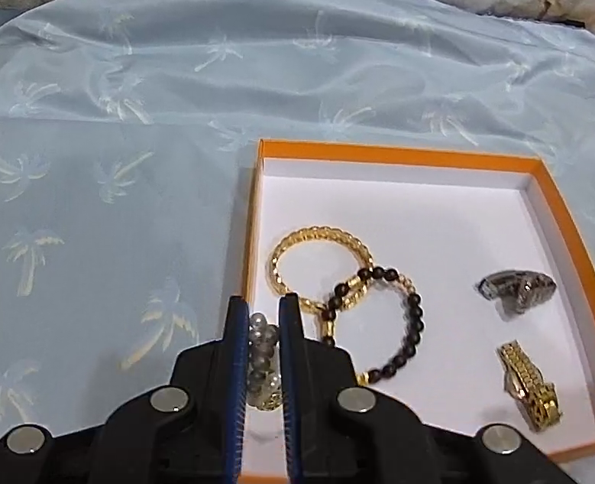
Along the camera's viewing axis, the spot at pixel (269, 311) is 0.250 meters out.
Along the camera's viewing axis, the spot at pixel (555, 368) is 0.238 meters out.
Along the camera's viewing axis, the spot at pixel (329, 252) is 0.279 meters out.
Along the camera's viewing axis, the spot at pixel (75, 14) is 0.361 meters out.
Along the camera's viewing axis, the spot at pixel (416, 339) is 0.242 meters out.
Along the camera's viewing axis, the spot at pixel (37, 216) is 0.275 meters out.
